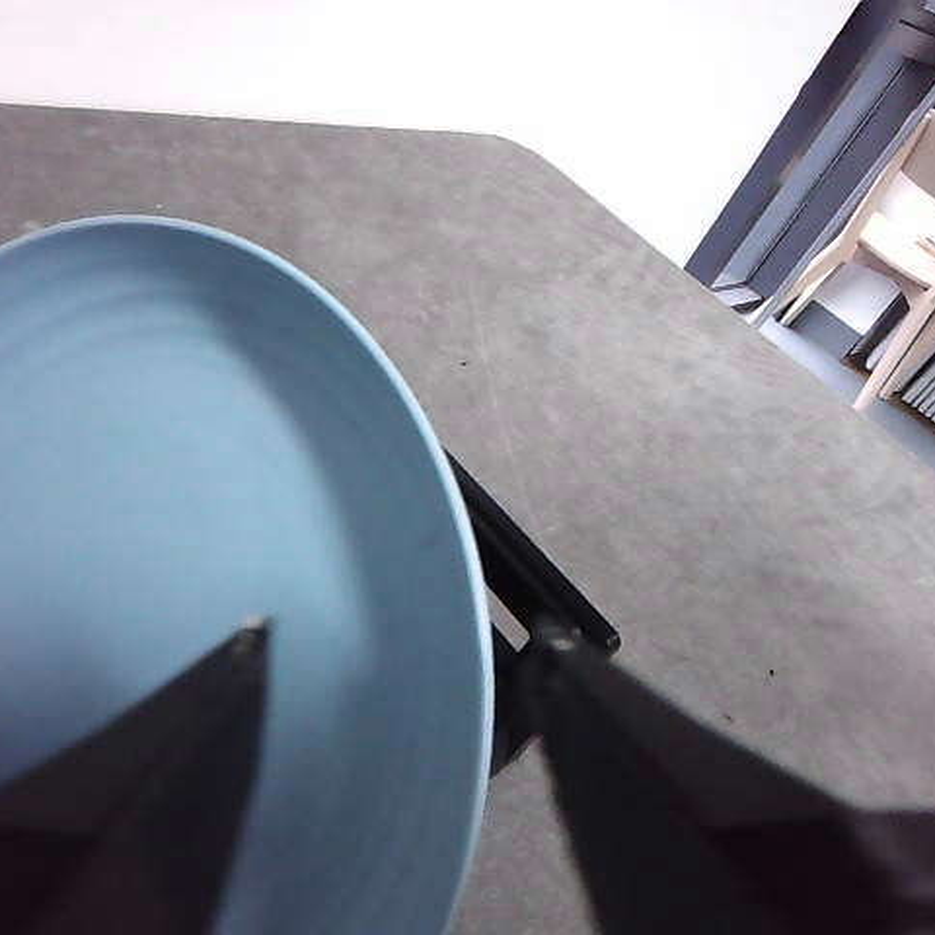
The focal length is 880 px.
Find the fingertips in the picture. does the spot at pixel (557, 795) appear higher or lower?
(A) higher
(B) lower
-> B
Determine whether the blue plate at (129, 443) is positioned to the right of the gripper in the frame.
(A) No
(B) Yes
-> A
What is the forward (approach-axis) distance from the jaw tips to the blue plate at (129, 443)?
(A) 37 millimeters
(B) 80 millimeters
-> B
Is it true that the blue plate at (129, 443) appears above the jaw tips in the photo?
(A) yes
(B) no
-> A
